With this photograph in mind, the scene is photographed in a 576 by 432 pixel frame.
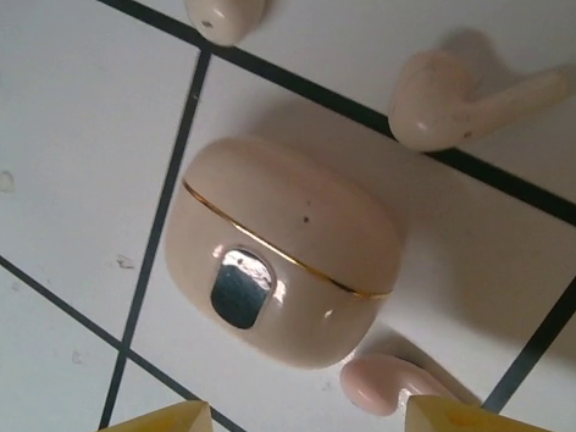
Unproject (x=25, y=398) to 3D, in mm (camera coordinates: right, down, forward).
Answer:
(-105, 73, 189)

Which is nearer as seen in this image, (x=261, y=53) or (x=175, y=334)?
(x=261, y=53)

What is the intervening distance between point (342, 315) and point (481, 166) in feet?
0.14

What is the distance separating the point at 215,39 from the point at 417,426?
91 mm

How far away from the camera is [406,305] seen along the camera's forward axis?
0.11m

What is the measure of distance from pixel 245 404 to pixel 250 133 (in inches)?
3.09

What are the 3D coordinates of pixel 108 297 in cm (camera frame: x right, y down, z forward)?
(-5.8, 2.6, 15.6)

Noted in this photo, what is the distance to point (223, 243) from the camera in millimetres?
103

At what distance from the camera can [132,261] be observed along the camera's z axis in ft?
0.48

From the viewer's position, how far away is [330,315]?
0.320 ft

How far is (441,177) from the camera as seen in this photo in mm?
103

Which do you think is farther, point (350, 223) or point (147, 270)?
point (147, 270)

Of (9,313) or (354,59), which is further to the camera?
(9,313)

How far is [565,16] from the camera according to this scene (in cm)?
8.8

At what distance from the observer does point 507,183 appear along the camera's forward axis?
0.10 metres

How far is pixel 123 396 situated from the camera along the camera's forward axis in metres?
0.16

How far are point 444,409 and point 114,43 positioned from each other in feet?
0.40

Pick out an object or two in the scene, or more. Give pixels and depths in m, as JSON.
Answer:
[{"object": "tabletop", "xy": [54, 217], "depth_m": 0.159}, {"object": "closed beige case", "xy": [286, 254], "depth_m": 0.097}]
